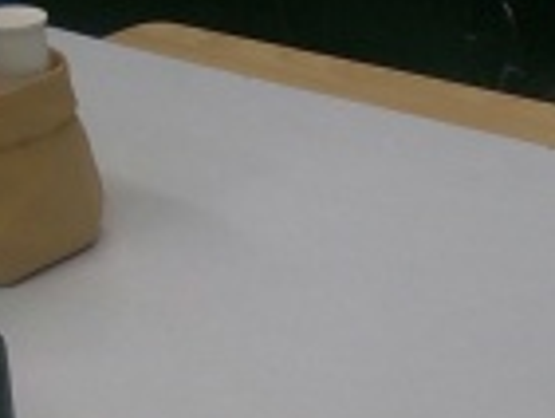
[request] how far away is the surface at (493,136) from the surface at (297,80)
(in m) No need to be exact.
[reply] Approx. 0.18 m.
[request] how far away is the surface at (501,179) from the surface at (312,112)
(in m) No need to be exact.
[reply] Approx. 0.13 m.
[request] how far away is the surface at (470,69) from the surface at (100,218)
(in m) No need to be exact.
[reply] Approx. 1.56 m.
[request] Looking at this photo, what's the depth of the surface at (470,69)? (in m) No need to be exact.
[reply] Approx. 1.82 m.
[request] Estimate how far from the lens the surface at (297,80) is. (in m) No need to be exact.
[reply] Approx. 0.58 m.
